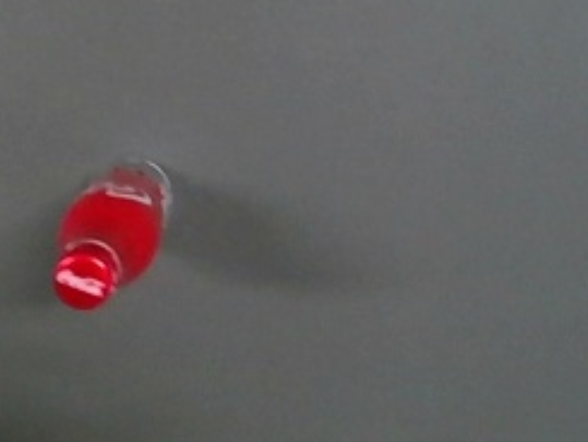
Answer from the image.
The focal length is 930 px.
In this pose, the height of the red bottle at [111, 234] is 19 cm.
